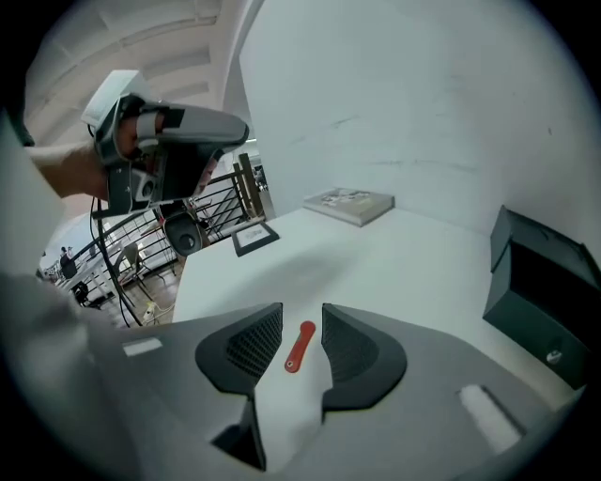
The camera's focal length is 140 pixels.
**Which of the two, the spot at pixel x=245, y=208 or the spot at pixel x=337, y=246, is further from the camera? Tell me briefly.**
The spot at pixel x=245, y=208 is further.

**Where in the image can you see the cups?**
The camera can't see the cups from here.

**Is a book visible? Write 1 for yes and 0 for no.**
1

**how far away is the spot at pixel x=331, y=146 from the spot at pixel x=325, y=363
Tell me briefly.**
Around 62 centimetres.

